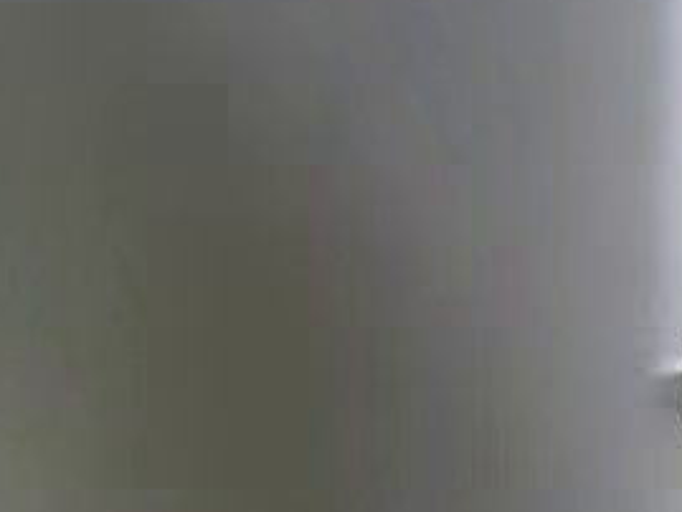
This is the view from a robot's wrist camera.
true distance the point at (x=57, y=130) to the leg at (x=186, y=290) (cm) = 0.9
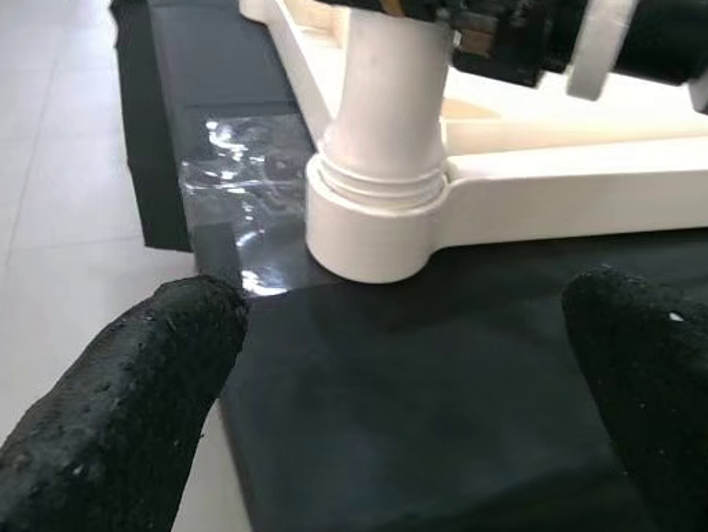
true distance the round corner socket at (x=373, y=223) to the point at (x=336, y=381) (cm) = 6.5
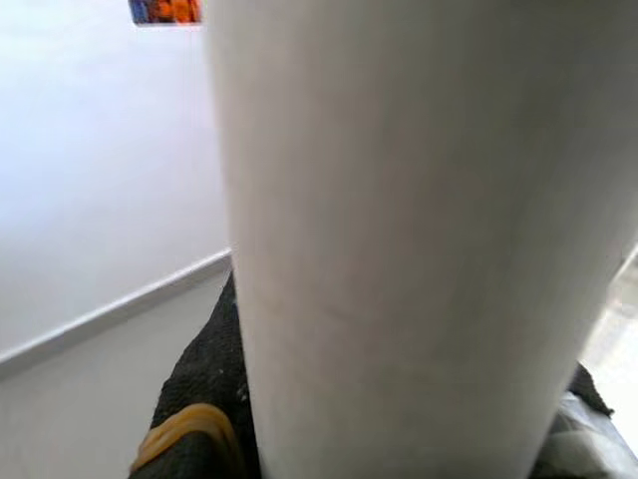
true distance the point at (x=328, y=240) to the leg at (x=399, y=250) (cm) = 0.8
